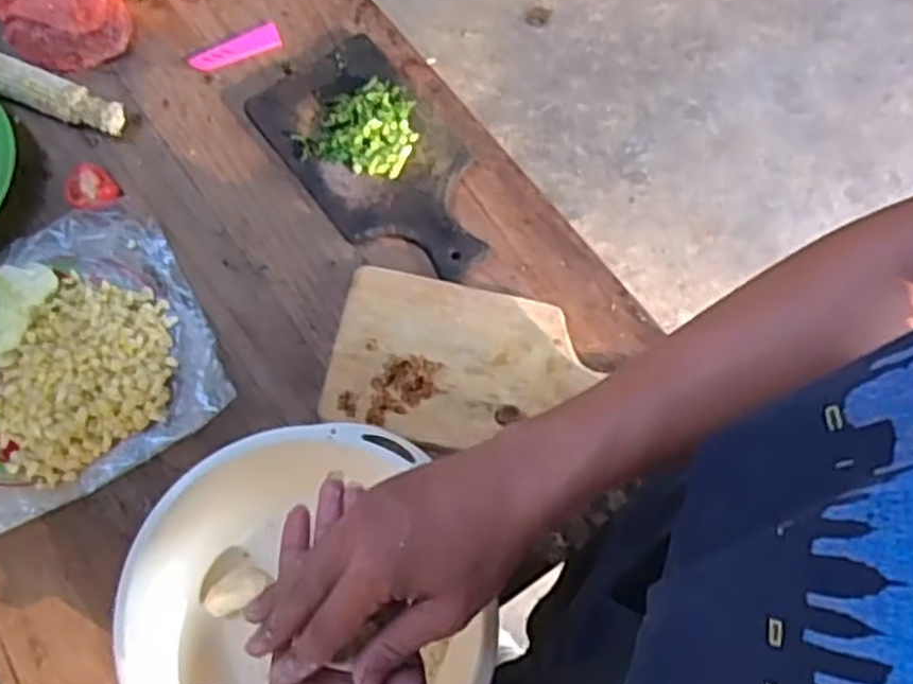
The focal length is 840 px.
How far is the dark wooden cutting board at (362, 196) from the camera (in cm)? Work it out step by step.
Edges: (291, 68), (466, 278)
Real size ≈ 24.7 cm
Size in the image = √((466 - 291)² + (278 - 68)²) = 273 px
Distance from the camera = focal length · real size / size in the image = 840 · 24.7 / 273 = 76.0 cm
